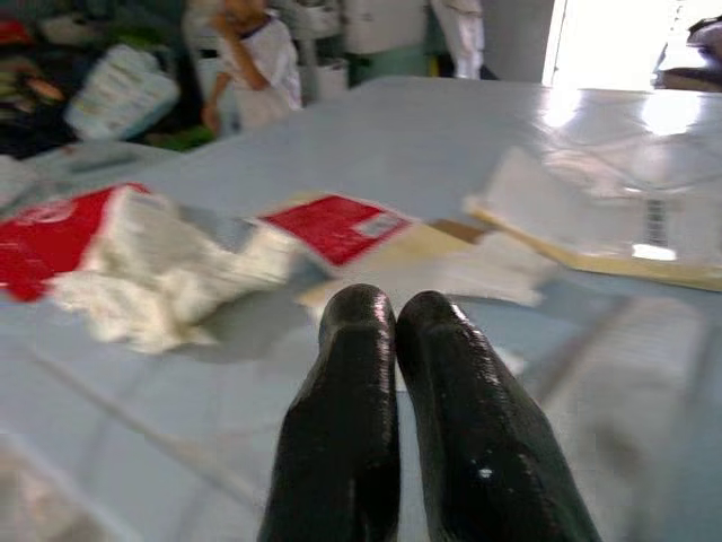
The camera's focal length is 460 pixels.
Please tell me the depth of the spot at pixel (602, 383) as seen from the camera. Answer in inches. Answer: 8.0 inches
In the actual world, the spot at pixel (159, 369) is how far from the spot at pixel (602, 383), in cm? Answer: 21.3 centimetres
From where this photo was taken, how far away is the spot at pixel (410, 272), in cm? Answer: 27.1 centimetres
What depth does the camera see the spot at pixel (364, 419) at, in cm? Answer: 6.1 centimetres
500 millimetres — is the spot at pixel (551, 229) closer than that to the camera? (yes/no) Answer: yes
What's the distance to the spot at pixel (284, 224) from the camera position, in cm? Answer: 32.5 centimetres
